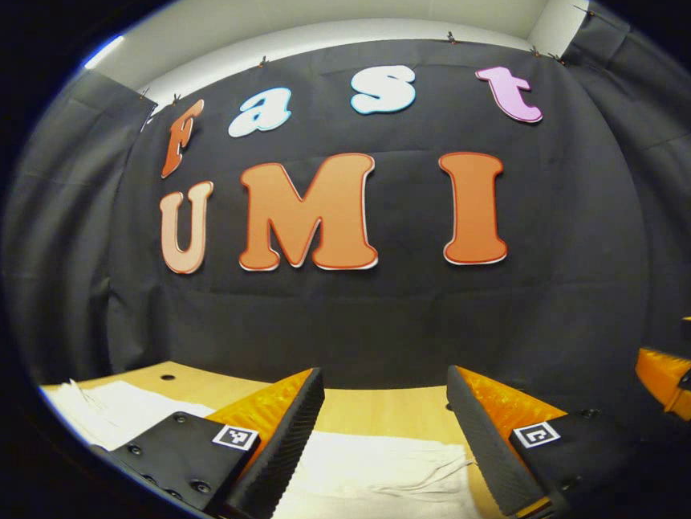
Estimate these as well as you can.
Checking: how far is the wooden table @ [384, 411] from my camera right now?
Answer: Maybe 54.1cm.
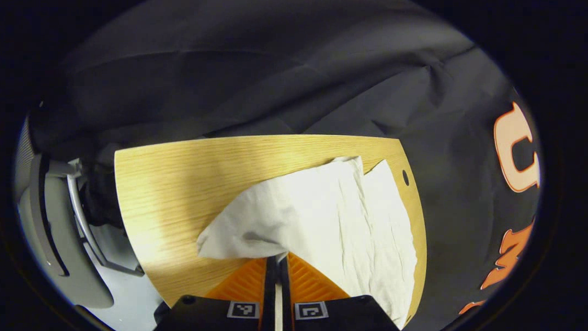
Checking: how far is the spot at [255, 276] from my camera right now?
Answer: Maybe 8.8cm.
